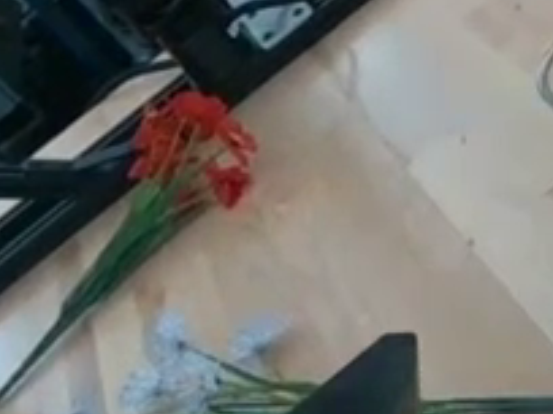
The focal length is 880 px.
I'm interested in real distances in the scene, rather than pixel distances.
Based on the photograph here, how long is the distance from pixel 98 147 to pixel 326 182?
0.268 meters

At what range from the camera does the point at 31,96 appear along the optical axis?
9.677 feet

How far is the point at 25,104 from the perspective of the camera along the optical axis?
115.64 inches

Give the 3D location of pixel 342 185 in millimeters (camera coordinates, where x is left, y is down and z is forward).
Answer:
(-44, -14, 561)

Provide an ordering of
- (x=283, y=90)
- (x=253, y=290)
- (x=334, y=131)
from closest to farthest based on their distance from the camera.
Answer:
(x=253, y=290), (x=334, y=131), (x=283, y=90)

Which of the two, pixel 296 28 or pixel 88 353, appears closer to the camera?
pixel 88 353

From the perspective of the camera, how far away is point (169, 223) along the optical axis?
2.117 ft

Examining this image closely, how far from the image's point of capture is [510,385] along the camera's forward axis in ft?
1.250

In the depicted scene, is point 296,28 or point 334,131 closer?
point 334,131

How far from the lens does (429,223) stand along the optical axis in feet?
1.593

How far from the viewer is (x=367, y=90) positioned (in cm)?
61.5

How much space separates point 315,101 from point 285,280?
167 mm

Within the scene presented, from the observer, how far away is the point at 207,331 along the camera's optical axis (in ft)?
1.798

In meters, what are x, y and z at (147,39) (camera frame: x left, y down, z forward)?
(0.091, -0.125, 0.689)

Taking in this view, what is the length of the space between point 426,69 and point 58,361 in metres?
0.317

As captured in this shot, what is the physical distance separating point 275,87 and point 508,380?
37.1cm

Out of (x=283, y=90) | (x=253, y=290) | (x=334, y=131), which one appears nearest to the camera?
(x=253, y=290)

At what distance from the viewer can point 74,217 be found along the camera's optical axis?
73.6cm

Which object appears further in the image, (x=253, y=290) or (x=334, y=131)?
(x=334, y=131)

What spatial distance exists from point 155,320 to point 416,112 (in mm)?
214

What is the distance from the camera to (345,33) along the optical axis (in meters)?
0.687

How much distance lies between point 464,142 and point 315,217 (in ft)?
0.347

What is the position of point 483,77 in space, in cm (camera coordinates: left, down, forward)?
(-13.1, -8.2, 54.1)
